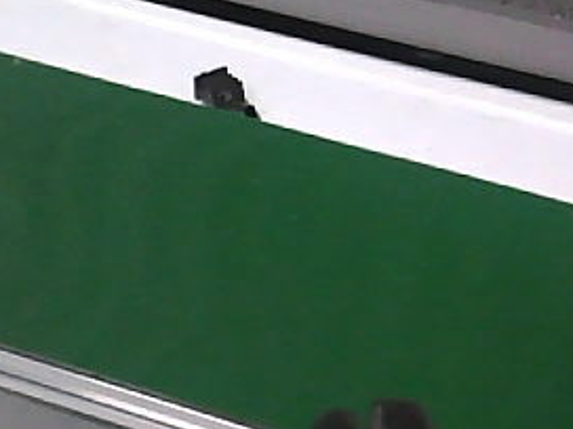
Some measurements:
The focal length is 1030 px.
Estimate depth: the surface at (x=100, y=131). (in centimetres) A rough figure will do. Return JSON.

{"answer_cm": 43}

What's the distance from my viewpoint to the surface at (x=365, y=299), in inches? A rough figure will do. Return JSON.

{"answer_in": 14}

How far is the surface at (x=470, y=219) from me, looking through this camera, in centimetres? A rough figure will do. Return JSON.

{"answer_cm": 40}

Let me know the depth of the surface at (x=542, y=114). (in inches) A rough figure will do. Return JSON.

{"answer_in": 23}

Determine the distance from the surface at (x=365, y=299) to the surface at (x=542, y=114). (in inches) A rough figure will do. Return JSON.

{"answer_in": 10}

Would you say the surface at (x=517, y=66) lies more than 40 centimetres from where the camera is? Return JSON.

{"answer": true}

